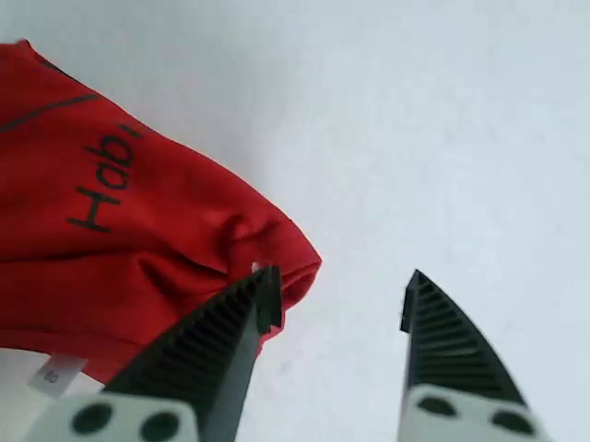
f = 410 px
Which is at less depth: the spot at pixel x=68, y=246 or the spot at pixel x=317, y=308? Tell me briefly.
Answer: Closer: the spot at pixel x=68, y=246
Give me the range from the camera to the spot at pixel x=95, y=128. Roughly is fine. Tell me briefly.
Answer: It's 7 in away.
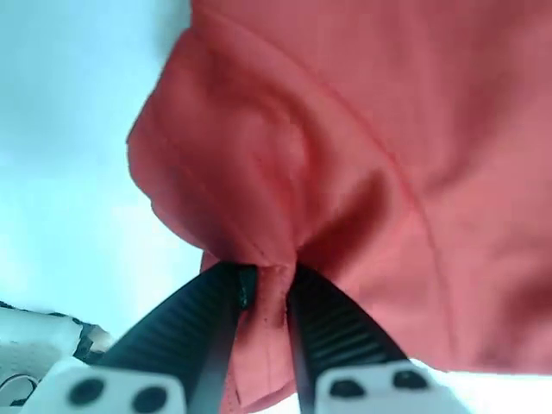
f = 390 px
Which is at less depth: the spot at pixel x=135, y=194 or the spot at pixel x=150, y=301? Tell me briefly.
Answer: Closer: the spot at pixel x=135, y=194
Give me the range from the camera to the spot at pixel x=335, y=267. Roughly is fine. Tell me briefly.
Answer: It's 5 in away.
